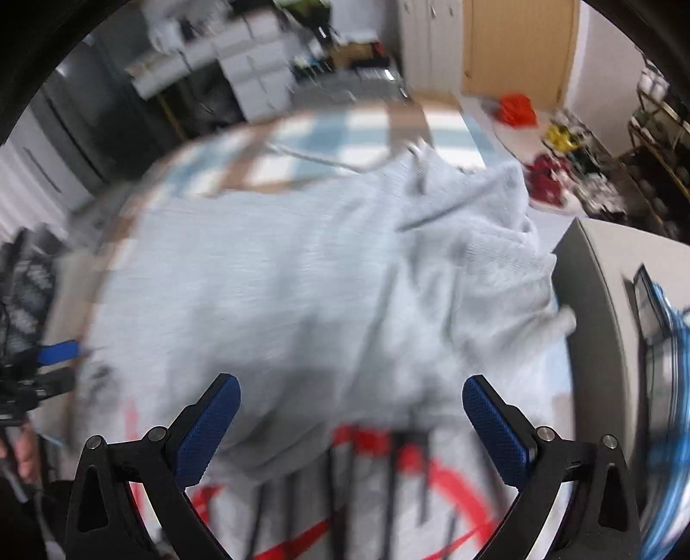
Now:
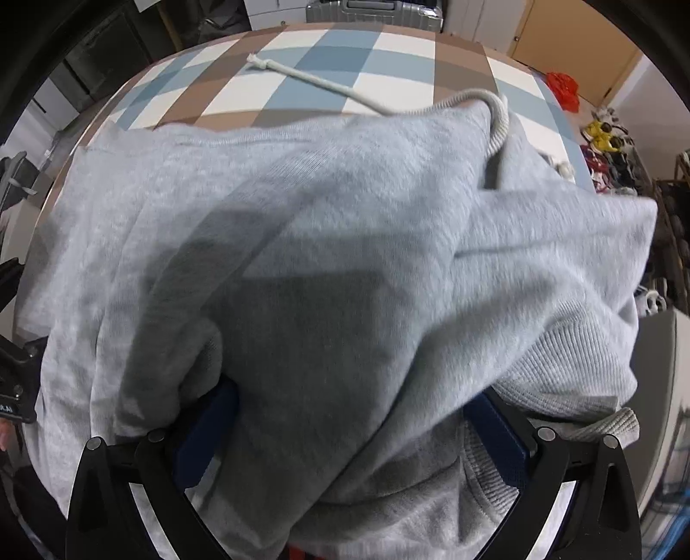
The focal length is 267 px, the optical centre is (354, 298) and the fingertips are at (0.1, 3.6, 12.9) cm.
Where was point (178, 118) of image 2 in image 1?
[228, 186]
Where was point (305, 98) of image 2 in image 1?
[308, 168]
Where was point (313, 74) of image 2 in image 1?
[310, 152]
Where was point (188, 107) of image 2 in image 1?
[233, 180]
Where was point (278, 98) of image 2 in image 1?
[293, 170]
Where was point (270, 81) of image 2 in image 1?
[285, 160]
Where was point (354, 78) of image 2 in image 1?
[335, 150]
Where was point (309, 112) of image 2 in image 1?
[314, 176]
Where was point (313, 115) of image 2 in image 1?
[315, 177]
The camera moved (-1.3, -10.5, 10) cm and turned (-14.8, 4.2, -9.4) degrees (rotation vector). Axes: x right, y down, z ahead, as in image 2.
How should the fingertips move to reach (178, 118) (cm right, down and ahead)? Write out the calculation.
Match in image 1: (228, 186)
Lens distortion: too large to triangulate
Depth ≈ 15.6 cm
Right of the camera ≈ -15.5 cm
Down from the camera ≈ -16.0 cm
From the fingertips = (right, down, depth) - fingertips = (-15.5, -16.0, 15.6) - (0.1, 3.6, 12.9) = (-15.6, -19.6, 2.7) cm
Between the fingers? no
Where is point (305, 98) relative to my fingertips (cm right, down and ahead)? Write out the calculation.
Match in image 1: (308, 168)
Lens distortion: too large to triangulate
Depth ≈ 15.3 cm
Right of the camera ≈ -3.6 cm
Down from the camera ≈ -14.7 cm
From the fingertips = (right, down, depth) - fingertips = (-3.6, -14.7, 15.3) - (0.1, 3.6, 12.9) = (-3.7, -18.3, 2.4) cm
Between the fingers? no
